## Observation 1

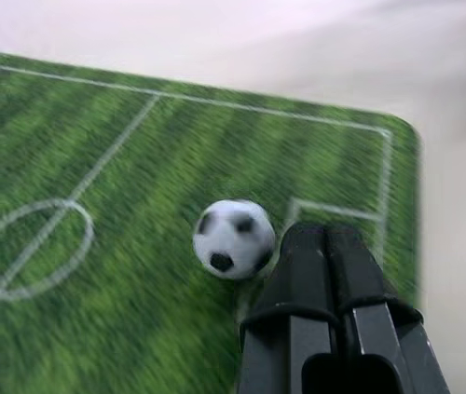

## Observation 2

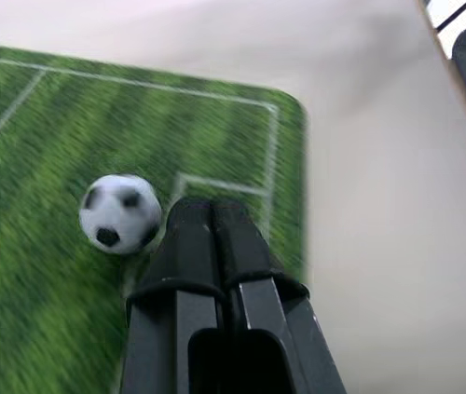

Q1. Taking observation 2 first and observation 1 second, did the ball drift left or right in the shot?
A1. Right

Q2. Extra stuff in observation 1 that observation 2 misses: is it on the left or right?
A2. Left

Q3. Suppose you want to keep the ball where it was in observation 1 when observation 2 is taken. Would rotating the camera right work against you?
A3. Yes

